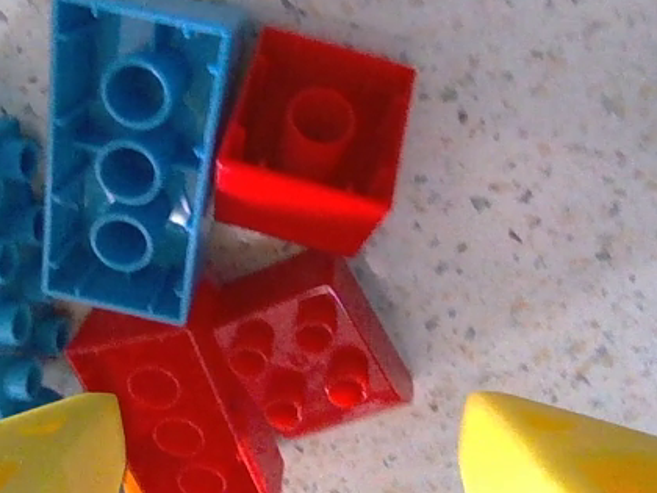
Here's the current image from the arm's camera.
The red lego at (307, 161) has a depth from the camera of 4 inches.
